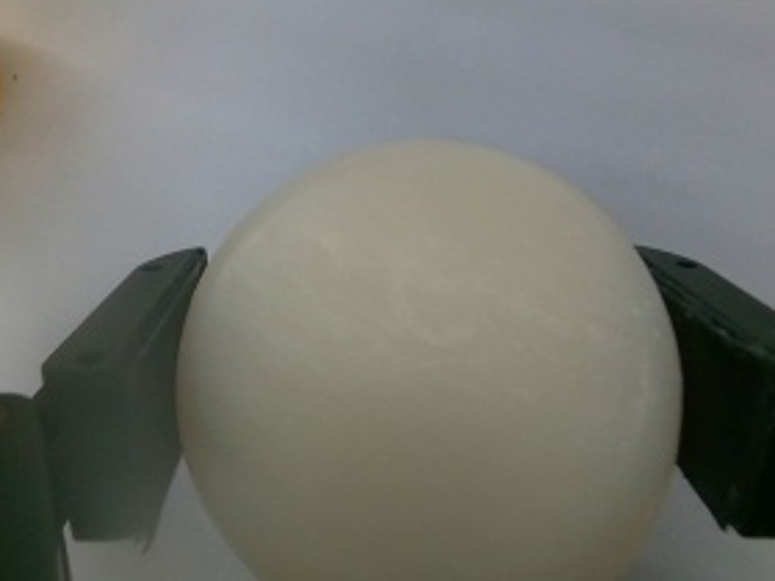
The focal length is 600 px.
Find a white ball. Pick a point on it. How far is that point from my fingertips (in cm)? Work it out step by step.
Where the fingertips would meet: pixel (406, 283), depth ≈ 11.2 cm
White ball: pixel (430, 380), depth ≈ 6.9 cm
Ahead = object depth - fingertip depth = 6.9 - 11.2 = -4.3 cm
Right of the fingertips ≈ -0.1 cm
Down from the fingertips ≈ 0.9 cm
Distance = sqrt(ahead^2 + right^2 + down^2) = sqrt((-4.3)^2 + (-0.1)^2 + 0.9^2) = 4.4 cm
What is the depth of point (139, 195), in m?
0.156
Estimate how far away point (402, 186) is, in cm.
7.8
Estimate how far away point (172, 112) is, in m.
0.163
